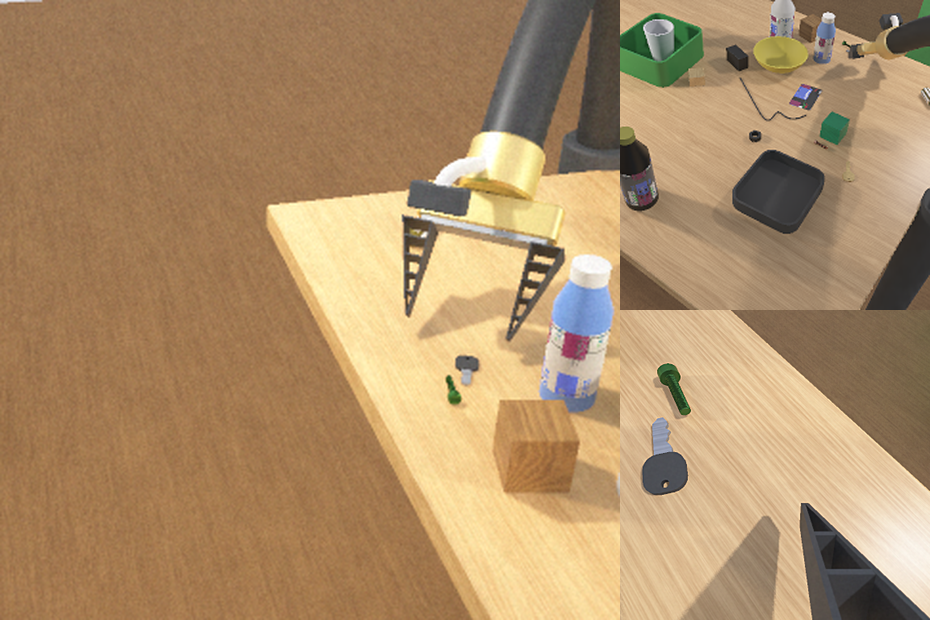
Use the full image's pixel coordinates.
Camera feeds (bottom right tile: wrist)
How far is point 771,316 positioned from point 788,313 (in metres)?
0.10

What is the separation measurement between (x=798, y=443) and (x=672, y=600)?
0.298ft

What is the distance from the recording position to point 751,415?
136mm

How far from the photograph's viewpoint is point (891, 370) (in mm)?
1309

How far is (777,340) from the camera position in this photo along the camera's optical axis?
1379mm

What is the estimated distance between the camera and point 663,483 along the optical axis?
11.9 centimetres

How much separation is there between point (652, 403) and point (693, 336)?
0.177 ft

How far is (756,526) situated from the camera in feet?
0.37

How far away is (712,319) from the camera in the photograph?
165mm

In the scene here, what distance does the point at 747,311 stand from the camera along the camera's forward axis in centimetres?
146.6

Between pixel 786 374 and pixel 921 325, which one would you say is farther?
pixel 921 325

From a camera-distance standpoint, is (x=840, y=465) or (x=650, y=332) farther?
(x=650, y=332)

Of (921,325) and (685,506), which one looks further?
(921,325)

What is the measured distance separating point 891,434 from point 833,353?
54.4 cm

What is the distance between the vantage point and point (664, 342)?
15.6cm

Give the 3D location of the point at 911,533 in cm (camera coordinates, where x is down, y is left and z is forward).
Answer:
(3.1, -6.2, 11.3)

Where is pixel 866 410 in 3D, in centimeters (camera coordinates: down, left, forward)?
(-26.4, -44.3, 121.1)
